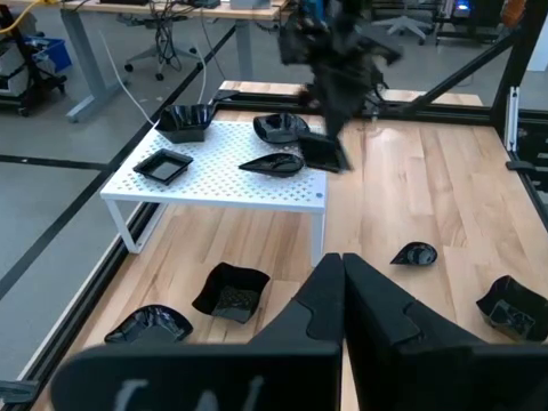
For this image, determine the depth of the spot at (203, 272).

23.4in

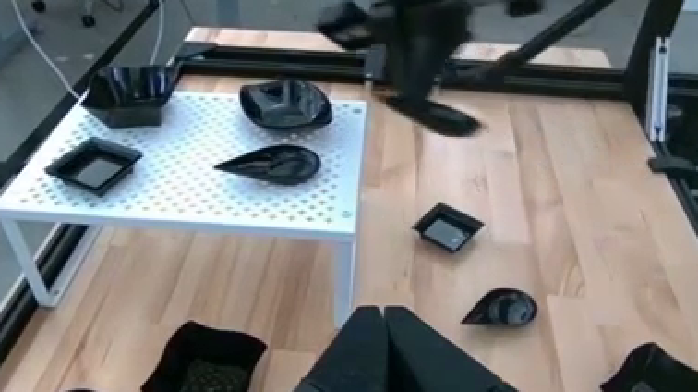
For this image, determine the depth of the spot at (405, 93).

18.2in

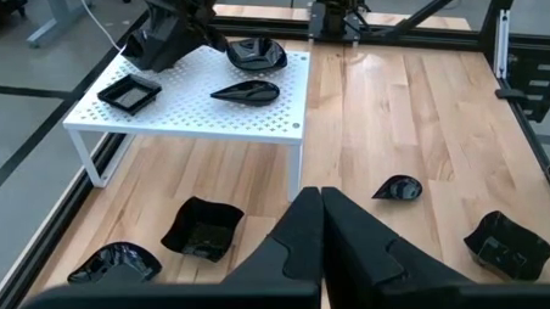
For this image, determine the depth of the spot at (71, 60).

96.6in

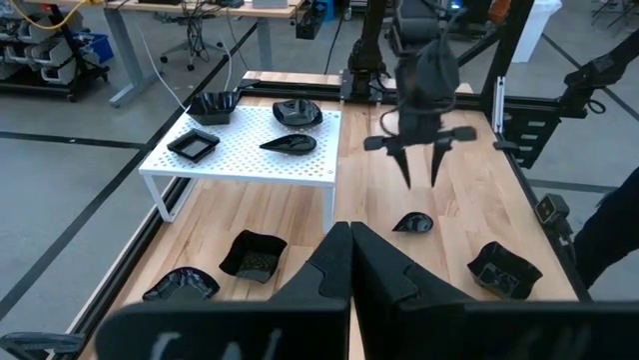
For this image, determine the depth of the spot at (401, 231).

23.2in

